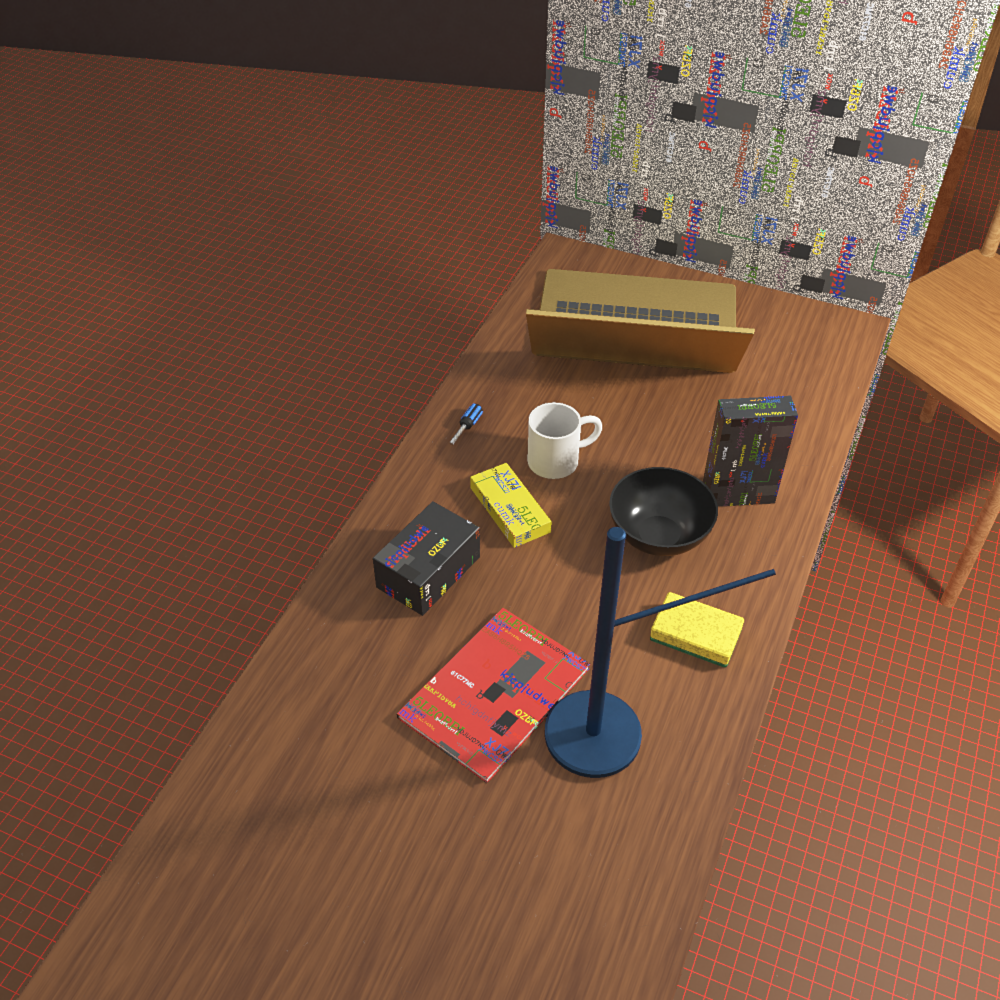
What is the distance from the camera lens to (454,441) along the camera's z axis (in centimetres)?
169.5

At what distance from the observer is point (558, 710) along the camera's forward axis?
54.56 inches

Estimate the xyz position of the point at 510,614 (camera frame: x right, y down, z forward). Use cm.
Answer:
(1.3, 14.6, 148.5)

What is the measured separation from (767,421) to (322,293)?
1748mm

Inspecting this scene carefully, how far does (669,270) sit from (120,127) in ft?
7.369

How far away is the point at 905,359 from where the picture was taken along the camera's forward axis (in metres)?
2.132

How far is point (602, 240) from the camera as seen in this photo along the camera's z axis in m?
2.031

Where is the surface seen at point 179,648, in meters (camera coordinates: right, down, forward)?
(-0.619, 0.287, 2.253)

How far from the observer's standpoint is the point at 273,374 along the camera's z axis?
109.81 inches

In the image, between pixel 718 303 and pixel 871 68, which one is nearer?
pixel 871 68

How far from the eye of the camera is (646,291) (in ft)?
6.343

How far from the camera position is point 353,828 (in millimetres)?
1298

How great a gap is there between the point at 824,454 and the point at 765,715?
654 mm

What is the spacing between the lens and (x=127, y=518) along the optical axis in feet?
8.130

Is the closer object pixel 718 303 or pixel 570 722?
pixel 570 722

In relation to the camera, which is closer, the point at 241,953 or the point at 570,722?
the point at 241,953

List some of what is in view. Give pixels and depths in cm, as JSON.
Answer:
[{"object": "bowl", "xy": [663, 510], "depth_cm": 161.3}, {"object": "box", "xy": [510, 505], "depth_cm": 159.4}]

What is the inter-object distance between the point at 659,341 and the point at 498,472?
309mm
